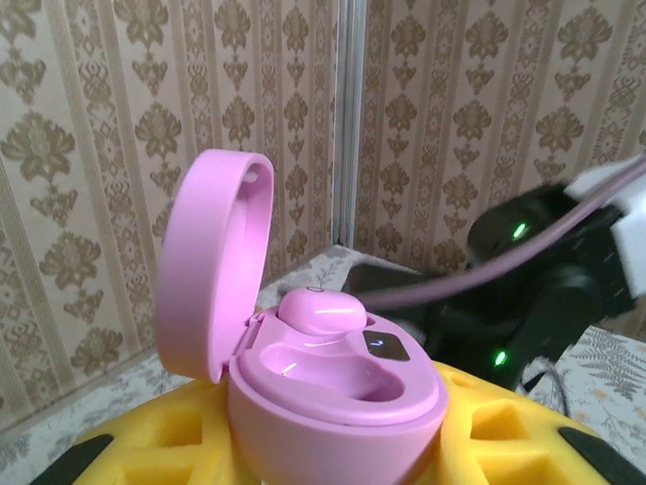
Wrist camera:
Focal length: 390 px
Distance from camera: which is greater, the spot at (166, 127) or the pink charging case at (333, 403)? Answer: In terms of distance to the camera, between the spot at (166, 127) and the pink charging case at (333, 403) the larger belongs to the spot at (166, 127).
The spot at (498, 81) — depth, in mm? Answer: The spot at (498, 81) appears at a camera distance of 660 millimetres.
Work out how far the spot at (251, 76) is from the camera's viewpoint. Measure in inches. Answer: From the viewpoint of this photo, the spot at (251, 76) is 24.5 inches away.
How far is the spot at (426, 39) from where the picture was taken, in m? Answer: From where the picture was taken, the spot at (426, 39) is about 0.705 metres away.
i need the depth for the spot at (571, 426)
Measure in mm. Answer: The z-distance from the camera to the spot at (571, 426) is 62 millimetres.
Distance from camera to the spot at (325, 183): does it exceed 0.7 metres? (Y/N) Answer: Y.
